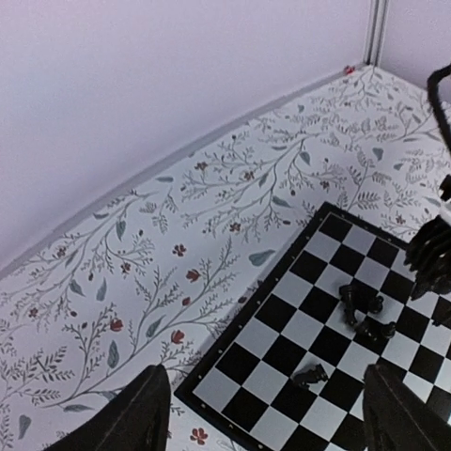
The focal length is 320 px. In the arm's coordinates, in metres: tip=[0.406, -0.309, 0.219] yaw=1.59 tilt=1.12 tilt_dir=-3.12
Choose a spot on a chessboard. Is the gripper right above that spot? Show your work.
Chessboard: pixel (291, 333)
Going straight down, the gripper lands at: (269, 419)
Offset right in the picture: about 0.022 m
Offset up in the picture: about 0.084 m
Picture right, in the arm's axes = (cos(yaw), sin(yaw)) = (cos(1.59), sin(1.59)) = (-0.019, 1.000)
Picture up, in the arm's axes = (-sin(yaw), cos(yaw)) = (-1.000, -0.019)
Move = offset right * picture right + offset up * picture up = 0.022 * (-0.019, 1.000) + 0.084 * (-1.000, -0.019) = (-0.084, 0.020) m
Target = tip + move = (0.406, -0.309) + (-0.084, 0.020) = (0.322, -0.289) m
Length of the move = sqrt((-0.084)^2 + 0.020^2) = 0.086 m
Lined up (within 0.02 m)? 0.086 >= 0.02, so no
